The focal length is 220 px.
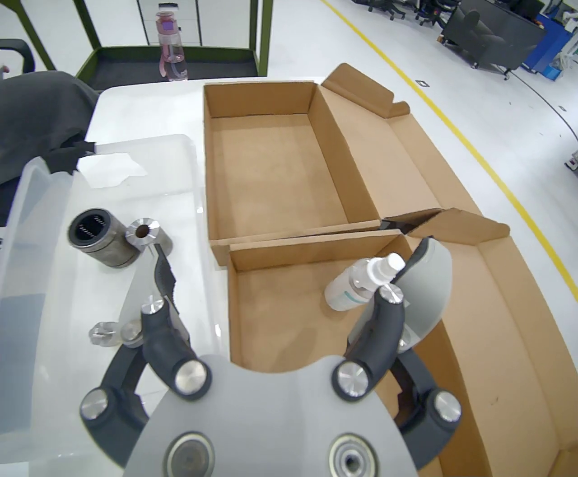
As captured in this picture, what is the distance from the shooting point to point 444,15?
3022 mm

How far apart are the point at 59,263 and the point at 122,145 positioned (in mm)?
185

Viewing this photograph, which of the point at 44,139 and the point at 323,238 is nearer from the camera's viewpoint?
the point at 323,238

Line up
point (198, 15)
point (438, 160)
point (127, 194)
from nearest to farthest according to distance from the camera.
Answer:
1. point (127, 194)
2. point (438, 160)
3. point (198, 15)

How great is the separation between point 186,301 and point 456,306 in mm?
330

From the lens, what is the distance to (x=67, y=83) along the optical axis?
0.41 meters

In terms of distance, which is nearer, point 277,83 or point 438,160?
point 277,83

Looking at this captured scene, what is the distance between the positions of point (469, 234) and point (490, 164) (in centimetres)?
176.7

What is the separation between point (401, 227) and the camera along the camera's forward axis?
270 millimetres

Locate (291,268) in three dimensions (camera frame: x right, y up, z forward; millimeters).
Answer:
(16, -51, 303)

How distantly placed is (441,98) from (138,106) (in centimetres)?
247.1

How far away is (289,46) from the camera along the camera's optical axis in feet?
6.53

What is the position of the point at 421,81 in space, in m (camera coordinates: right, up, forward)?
(1.385, 1.480, 1.964)

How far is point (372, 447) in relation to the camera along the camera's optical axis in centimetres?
4.6

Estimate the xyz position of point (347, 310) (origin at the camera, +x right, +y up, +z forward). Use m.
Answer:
(0.090, -0.102, 0.284)

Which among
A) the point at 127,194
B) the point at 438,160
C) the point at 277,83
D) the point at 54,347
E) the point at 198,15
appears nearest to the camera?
the point at 54,347

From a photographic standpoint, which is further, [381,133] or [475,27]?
[475,27]

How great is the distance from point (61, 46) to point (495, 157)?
3817mm

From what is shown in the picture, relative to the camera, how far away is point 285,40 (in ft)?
6.74

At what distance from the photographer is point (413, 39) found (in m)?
2.61

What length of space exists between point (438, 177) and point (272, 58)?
2.06 m

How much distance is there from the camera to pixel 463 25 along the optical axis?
7.768ft

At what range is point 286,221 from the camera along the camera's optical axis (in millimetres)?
337
